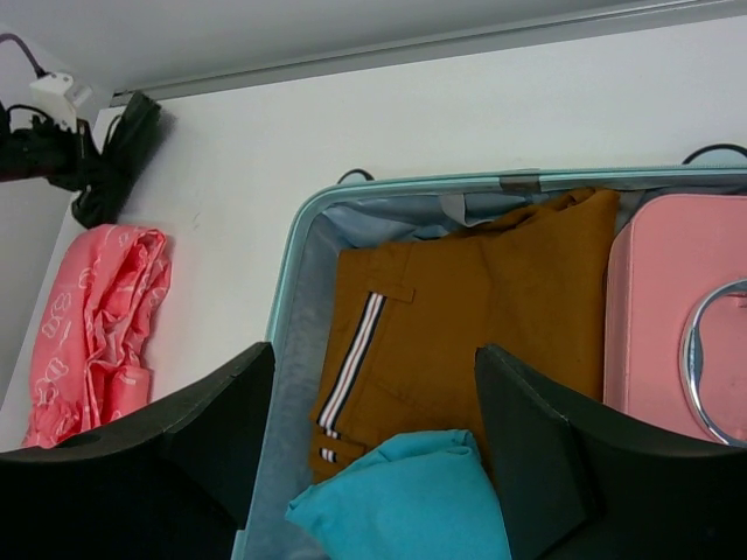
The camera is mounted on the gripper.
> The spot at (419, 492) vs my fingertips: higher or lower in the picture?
The spot at (419, 492) is lower in the picture.
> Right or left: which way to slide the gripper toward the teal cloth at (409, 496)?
Right, no doubt.
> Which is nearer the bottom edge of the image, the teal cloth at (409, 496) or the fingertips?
The teal cloth at (409, 496) is closer to the bottom edge than the fingertips.
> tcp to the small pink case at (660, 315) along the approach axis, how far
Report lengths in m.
It's 0.069 m.
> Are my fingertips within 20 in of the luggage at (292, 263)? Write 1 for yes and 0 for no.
1
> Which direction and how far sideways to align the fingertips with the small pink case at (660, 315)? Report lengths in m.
Best guess: 0.156 m right.
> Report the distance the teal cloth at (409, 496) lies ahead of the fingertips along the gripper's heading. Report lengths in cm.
Close to 3.0 cm.
